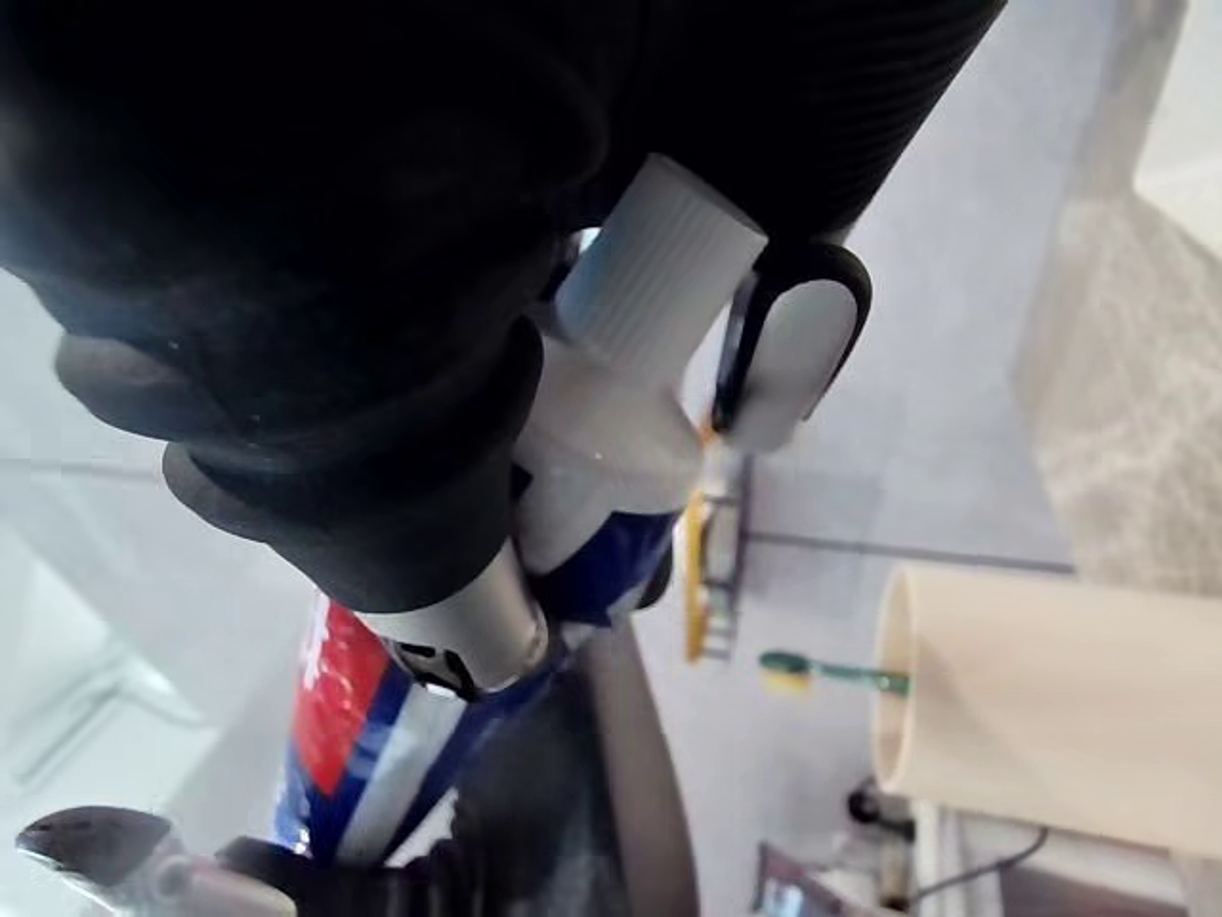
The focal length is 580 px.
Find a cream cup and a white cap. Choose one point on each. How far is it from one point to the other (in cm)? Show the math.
Cream cup: pixel (1060, 713), depth ≈ 18.4 cm
White cap: pixel (640, 316), depth ≈ 8.5 cm
Gap across the image ≈ 17.2 cm
Depth gap = 18.4 - 8.5 = 9.9 cm
Straight-line distance = √(gap across the image² + depth gap²) = √(17.2² + 9.9²) = 19.8 cm
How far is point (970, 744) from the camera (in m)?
0.192
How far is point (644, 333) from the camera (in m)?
0.086
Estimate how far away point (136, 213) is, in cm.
3.6
